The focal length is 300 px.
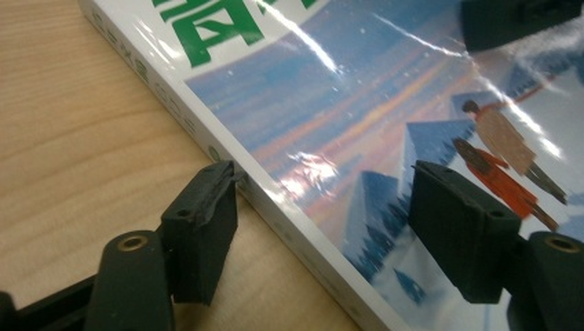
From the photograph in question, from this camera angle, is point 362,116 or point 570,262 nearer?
point 570,262

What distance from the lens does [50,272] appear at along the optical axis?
85 millimetres

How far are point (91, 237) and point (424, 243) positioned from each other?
10.1 cm

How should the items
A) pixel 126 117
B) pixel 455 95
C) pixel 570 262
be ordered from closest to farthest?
pixel 570 262
pixel 126 117
pixel 455 95

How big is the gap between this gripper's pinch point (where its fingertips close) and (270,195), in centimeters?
3.3

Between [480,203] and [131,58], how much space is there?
12.7cm

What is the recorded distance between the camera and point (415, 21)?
0.542 ft

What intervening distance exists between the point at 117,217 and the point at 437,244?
0.10m

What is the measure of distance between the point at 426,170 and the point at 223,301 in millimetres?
73

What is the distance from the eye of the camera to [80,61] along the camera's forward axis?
0.411 feet

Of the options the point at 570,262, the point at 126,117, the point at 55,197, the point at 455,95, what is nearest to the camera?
the point at 570,262

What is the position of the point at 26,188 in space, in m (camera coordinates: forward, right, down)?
(0.095, -0.085, 0.007)

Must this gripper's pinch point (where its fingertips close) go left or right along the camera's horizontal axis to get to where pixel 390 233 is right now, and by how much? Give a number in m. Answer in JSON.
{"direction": "right", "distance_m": 0.021}

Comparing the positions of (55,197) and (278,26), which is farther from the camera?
(278,26)

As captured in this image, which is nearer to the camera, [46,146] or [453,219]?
[453,219]

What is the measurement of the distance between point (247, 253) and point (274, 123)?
4.5 centimetres

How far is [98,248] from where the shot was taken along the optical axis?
0.299 ft

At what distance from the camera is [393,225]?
0.10 meters

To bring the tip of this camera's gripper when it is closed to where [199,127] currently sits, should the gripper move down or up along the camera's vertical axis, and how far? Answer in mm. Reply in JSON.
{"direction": "up", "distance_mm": 20}

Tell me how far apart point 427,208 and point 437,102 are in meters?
0.07

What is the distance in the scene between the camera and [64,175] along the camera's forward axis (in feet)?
0.33

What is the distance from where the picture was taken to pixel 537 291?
0.172 feet

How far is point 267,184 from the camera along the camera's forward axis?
87mm

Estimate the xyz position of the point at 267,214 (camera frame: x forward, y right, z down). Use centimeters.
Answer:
(9.2, -0.8, 1.5)

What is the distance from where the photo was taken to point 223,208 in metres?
0.08

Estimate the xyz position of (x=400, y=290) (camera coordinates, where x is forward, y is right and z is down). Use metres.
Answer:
(0.086, 0.031, 0.036)

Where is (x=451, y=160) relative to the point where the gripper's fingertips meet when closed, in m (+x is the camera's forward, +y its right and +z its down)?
(0.002, 0.052, -0.009)
